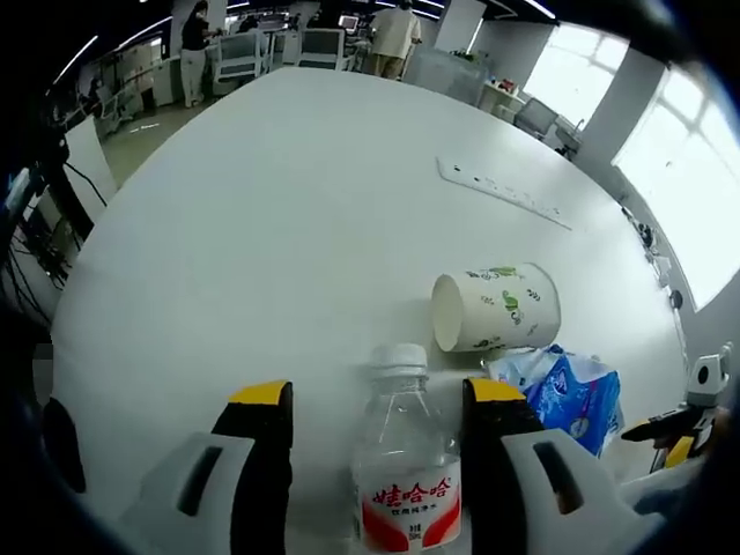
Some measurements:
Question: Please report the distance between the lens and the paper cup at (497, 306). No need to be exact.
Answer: 14cm

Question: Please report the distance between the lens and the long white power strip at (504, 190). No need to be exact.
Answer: 34cm

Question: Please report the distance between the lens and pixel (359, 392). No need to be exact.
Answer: 14cm

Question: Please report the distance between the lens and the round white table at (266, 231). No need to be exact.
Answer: 19cm

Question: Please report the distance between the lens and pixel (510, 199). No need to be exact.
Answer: 33cm

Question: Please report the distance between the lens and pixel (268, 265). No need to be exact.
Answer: 18cm

